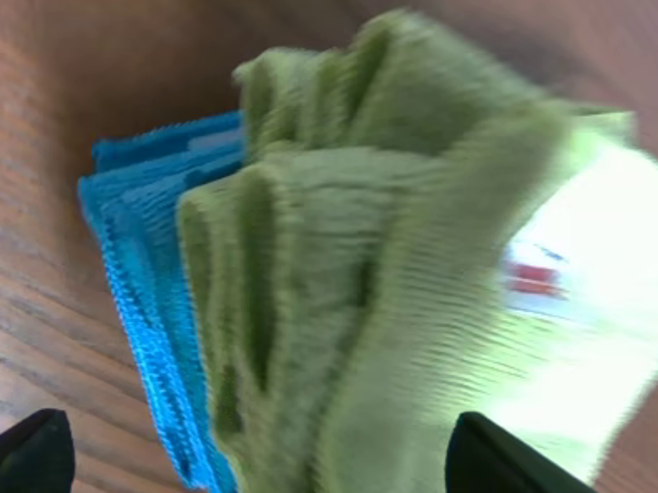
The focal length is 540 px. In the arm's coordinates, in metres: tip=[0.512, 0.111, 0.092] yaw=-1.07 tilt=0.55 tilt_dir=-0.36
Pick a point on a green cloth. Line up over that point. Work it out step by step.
Green cloth: pixel (414, 153)
Spot straight below the gripper: (148, 335)
Error right in the picture ≈ 0.044 m
Error up in the picture ≈ 0.051 m
Picture right, in the arm's axes = (cos(yaw), sin(yaw)) = (cos(-1.07), sin(-1.07)) = (0.480, -0.877)
Picture up, in the arm's axes = (-sin(yaw), cos(yaw)) = (0.877, 0.480)
Move = error right * picture right + error up * picture up = 0.044 * (0.480, -0.877) + 0.051 * (0.877, 0.480) = (0.066, -0.014) m
Goal = tip + move = (0.512, 0.111) + (0.066, -0.014) = (0.578, 0.097) m
Length of the move = sqrt(0.066^2 + (-0.014)^2) = 0.067 m
Lined up before the move (within 0.02 m)? 0.067 >= 0.02, so no
